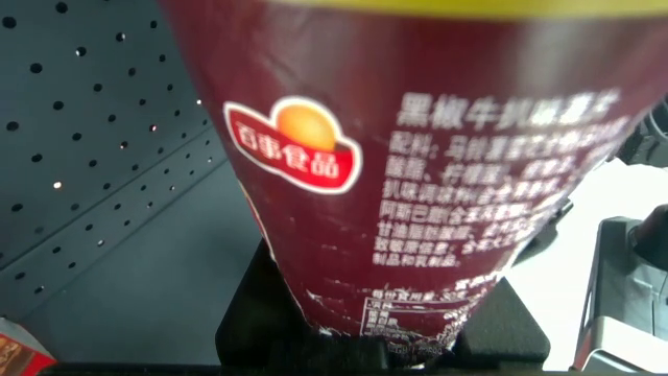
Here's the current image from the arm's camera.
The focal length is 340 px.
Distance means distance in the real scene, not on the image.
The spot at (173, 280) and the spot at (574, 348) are 0.497 metres apart.
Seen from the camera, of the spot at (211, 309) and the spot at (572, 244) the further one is the spot at (572, 244).
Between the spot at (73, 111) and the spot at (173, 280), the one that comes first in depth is the spot at (73, 111).
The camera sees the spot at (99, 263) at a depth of 0.278 metres.
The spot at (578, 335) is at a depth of 0.452 metres.
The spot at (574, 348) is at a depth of 0.444 metres.
